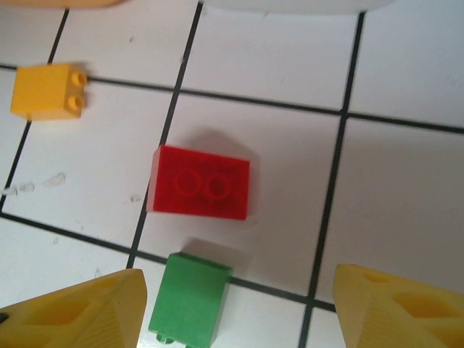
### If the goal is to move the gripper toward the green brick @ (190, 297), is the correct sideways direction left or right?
left

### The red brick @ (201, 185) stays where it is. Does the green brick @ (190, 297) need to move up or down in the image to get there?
up

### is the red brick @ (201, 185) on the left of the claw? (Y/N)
Y

